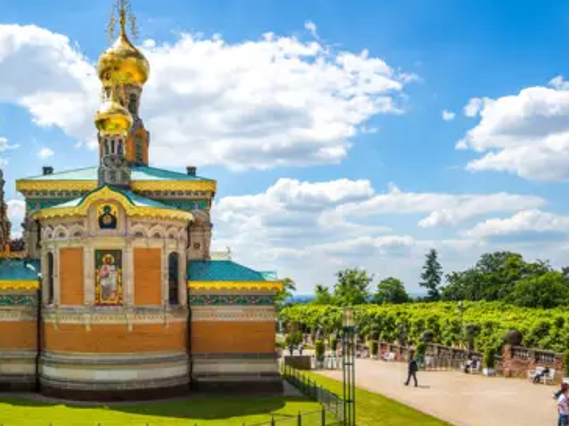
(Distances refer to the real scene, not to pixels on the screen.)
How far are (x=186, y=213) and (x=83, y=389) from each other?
841 cm

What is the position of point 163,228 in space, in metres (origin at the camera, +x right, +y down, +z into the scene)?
(-5.11, 0.66, 29.93)

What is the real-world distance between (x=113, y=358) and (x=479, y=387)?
16097 mm

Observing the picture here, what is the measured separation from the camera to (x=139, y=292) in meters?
29.1

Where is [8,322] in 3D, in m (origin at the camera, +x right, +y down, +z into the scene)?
(-12.21, 4.84, 31.35)

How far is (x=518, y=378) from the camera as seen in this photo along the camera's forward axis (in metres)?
35.7

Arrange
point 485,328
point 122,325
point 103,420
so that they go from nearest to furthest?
point 103,420, point 122,325, point 485,328

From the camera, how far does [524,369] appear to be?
35729mm

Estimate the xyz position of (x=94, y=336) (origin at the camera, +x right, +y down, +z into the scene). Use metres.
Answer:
(-7.68, 4.99, 28.64)

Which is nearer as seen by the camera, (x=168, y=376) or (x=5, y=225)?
(x=168, y=376)

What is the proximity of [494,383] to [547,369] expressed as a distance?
2503 mm

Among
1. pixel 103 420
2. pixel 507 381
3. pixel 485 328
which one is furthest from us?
pixel 485 328

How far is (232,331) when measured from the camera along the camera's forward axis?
103ft

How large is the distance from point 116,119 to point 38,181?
16.4ft

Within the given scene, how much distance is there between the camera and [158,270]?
1162 inches

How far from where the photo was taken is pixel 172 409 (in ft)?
87.1

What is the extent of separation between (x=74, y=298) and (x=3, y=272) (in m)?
4.80

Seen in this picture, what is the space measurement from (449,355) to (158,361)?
68.3ft

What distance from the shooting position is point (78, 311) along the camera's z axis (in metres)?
28.7

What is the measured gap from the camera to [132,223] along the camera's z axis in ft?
95.6

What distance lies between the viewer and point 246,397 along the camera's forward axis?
29667mm

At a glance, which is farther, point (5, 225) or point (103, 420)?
point (5, 225)

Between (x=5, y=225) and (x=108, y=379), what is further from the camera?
(x=5, y=225)
